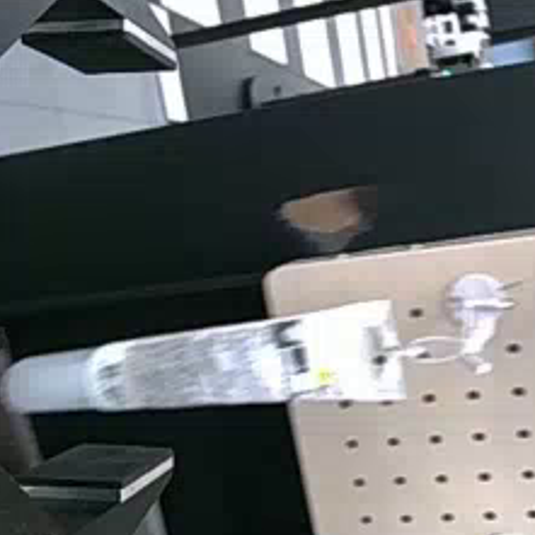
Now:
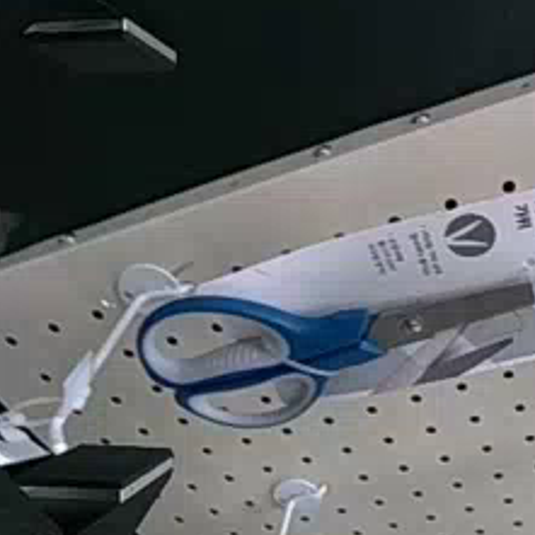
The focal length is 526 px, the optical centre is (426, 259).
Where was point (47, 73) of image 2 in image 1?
[453, 122]
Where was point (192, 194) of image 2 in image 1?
[531, 231]
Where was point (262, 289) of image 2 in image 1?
out of view
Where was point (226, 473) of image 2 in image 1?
[447, 508]
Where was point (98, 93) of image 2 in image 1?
[484, 142]
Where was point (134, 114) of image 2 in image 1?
[505, 163]
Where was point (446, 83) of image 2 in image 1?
out of view
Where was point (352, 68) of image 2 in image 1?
out of view
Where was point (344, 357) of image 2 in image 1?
out of view
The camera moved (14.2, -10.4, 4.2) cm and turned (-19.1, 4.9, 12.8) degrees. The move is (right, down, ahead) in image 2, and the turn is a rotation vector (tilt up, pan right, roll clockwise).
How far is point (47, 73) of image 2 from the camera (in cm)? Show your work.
Match in image 1: (453, 122)
Lens distortion: too large to triangulate
Estimated depth ≈ 25.2 cm
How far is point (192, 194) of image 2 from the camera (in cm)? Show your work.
Match in image 1: (531, 231)
Lens distortion: small
Corrected for the turn = (531, 231) rotated by (19.1, -4.9, -12.8) degrees = (462, 28)
Disparity in x = 462 - 192 = 270 px
Pixels from centre = 462 - 426 = 36 px
Depth = (focal length × move right - pixels from centre × move ahead) / disparity = (526 × 14.2 - 36 × 4.2) / 270 = (7469.2 - 151.2) / 270 = 7318 / 270 = 27.1 cm
